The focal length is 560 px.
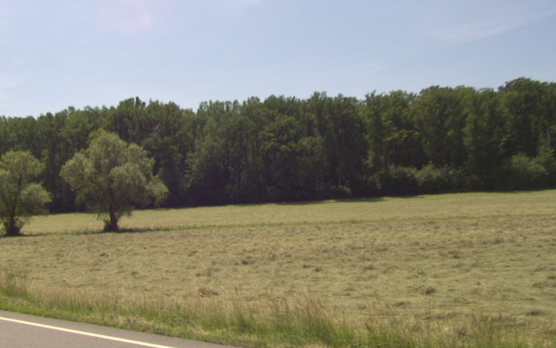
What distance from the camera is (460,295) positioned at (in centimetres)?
1899

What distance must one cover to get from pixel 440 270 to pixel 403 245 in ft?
51.9

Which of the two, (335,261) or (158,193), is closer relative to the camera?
(335,261)

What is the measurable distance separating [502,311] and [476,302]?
10.2ft

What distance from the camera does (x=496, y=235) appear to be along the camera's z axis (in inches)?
1890

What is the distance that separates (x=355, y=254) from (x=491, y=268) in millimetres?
11687

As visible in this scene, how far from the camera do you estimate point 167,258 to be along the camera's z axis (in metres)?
38.7

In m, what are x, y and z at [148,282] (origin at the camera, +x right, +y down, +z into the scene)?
(-6.16, 5.02, 25.93)

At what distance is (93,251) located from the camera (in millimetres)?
46747

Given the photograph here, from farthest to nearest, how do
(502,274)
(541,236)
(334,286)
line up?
(541,236) > (502,274) > (334,286)

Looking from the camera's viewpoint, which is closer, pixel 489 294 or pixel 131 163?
pixel 489 294

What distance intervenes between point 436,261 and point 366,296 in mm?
11862

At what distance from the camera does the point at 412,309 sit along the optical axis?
17487 millimetres

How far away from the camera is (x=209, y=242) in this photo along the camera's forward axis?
5306cm

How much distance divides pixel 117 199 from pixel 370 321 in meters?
71.9

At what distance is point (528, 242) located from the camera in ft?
133

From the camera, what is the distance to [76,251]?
156ft

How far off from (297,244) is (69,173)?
4202 centimetres

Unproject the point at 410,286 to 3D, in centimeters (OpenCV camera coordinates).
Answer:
(455, 388, 2083)

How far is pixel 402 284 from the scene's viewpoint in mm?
22546

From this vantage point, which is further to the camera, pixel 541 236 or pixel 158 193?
pixel 158 193

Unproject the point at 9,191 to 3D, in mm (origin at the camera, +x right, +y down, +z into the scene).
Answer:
(-37695, 2131, 74070)

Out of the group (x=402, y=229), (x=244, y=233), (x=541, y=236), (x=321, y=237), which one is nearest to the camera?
(x=541, y=236)
